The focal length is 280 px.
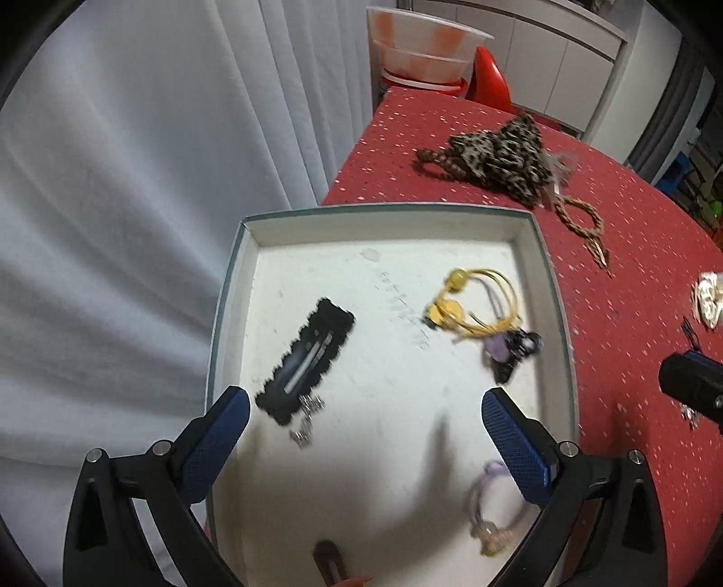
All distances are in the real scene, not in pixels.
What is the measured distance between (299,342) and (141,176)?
0.818 feet

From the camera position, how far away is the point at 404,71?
0.704 meters

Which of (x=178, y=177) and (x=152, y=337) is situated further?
(x=152, y=337)

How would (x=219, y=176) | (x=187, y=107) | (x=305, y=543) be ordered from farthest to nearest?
(x=219, y=176), (x=187, y=107), (x=305, y=543)

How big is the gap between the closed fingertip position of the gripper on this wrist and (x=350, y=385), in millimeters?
36

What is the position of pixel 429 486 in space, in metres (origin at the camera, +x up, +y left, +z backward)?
(-0.105, -0.038, -0.138)

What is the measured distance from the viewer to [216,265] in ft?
1.220

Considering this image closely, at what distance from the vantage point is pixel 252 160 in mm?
346

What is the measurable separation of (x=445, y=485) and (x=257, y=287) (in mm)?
184

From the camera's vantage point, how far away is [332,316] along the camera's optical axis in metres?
0.169

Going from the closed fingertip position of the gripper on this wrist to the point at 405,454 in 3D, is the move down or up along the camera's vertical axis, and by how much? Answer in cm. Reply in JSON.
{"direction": "down", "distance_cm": 5.0}

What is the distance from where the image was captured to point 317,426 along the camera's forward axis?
0.511ft

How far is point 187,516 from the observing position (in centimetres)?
4.1

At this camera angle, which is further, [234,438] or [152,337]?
[152,337]

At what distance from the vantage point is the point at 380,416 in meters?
0.156

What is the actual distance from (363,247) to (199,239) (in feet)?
0.848

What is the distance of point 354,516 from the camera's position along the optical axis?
0.437 ft

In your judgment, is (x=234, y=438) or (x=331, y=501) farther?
(x=331, y=501)

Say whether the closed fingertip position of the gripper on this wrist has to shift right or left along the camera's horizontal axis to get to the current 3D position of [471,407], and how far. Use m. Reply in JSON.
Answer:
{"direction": "right", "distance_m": 0.066}

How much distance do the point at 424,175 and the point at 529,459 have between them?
0.235 meters

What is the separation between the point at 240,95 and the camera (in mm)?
251

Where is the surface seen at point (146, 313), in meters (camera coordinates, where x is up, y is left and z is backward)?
(-0.007, 0.294, -0.293)

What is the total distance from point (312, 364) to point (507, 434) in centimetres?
11.6

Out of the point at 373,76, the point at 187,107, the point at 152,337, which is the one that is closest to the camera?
the point at 187,107

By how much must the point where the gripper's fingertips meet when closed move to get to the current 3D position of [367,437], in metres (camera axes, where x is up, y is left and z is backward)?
(-0.041, -0.002, -0.021)

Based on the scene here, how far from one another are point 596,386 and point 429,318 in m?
0.146

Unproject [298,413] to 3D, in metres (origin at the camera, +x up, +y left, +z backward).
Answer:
(-0.064, 0.040, -0.159)
